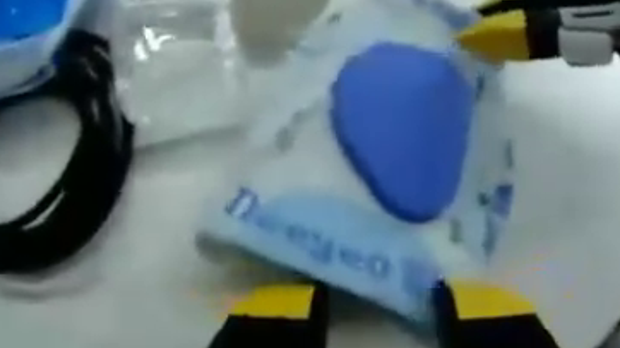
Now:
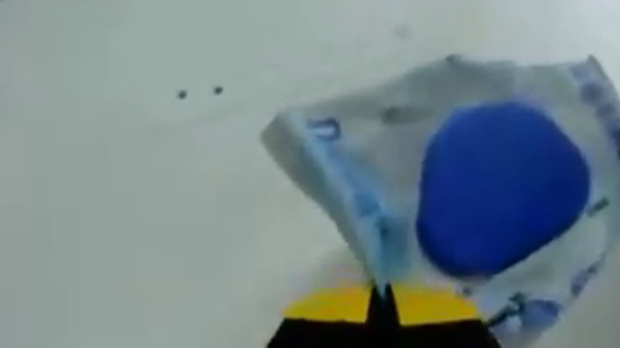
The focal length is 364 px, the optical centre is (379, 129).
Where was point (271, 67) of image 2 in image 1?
out of view
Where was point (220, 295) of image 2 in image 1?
out of view
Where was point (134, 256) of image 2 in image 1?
out of view
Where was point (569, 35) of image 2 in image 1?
out of view
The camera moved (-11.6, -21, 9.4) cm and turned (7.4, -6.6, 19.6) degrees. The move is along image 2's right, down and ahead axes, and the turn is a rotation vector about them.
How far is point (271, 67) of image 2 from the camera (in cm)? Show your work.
In image 1: out of view, so can't triangulate
Depth ≈ 31.6 cm
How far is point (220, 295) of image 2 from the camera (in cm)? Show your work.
In image 1: out of view, so can't triangulate
Depth ≈ 17.6 cm
